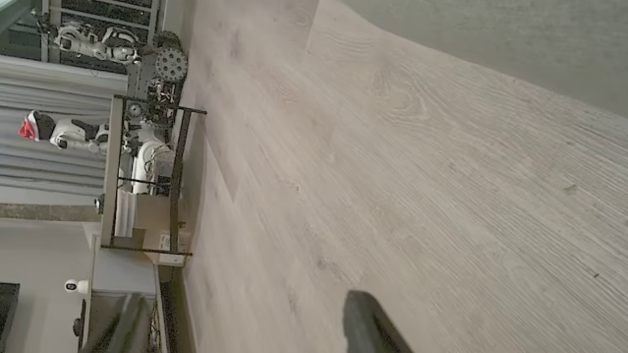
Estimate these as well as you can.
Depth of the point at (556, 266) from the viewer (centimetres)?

58.2 centimetres, roughly.

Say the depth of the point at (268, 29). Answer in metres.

It's about 1.690 metres away.

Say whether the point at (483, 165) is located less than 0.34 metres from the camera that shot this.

no

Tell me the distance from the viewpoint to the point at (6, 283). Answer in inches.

Approximately 101.0 inches.

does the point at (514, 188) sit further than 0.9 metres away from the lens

no

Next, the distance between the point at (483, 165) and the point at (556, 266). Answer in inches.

I get 6.9 inches.

